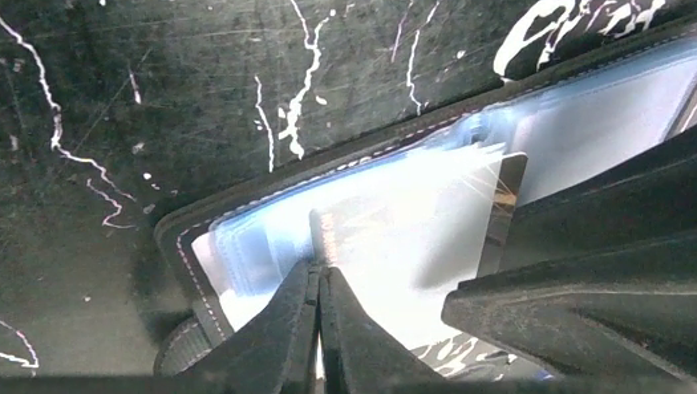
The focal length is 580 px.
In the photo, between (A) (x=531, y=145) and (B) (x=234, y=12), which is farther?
(A) (x=531, y=145)

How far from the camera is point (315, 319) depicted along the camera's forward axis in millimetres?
116

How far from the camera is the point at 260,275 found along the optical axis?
0.142 meters

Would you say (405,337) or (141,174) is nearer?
(141,174)

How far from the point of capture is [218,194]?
122mm

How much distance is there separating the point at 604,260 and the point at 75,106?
4.45 inches

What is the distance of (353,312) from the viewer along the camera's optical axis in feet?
0.353

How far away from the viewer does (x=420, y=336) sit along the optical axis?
0.201 m

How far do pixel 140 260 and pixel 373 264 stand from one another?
64 millimetres

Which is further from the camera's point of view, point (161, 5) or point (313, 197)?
point (313, 197)

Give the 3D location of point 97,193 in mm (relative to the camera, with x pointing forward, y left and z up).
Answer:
(106, 47, 1)

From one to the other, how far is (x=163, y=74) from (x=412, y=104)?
0.057 metres

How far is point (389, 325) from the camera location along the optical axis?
0.186m

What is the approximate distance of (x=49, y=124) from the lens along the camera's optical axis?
0.092m

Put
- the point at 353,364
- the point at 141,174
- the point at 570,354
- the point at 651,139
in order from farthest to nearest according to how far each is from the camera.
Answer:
the point at 651,139 > the point at 570,354 > the point at 141,174 > the point at 353,364

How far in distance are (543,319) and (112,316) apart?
0.351 ft

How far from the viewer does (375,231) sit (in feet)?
0.490

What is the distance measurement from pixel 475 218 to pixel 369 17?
0.077 m

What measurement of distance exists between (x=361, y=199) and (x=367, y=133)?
0.055 feet

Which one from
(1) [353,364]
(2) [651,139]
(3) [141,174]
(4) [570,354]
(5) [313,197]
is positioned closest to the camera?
(1) [353,364]

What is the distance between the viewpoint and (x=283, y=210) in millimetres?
130

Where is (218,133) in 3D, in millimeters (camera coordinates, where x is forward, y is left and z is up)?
(110, 25, 12)

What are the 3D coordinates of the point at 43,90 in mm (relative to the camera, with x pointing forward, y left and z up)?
(87, 47, 17)
